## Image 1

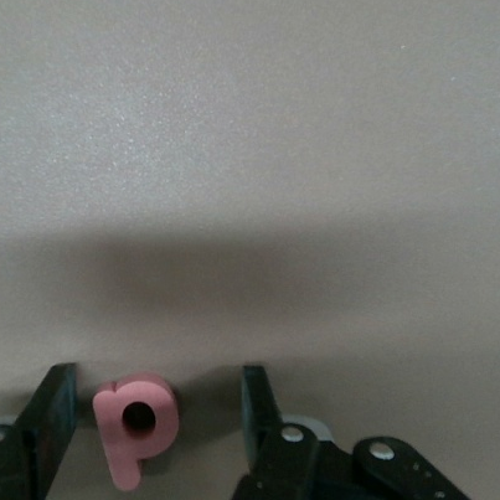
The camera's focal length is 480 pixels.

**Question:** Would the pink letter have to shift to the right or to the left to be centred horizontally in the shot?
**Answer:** right

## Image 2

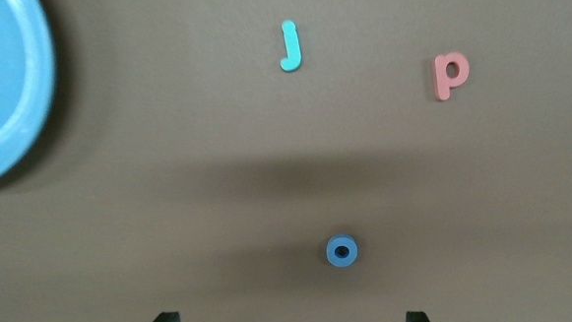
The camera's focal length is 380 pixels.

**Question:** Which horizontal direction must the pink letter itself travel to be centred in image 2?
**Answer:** left

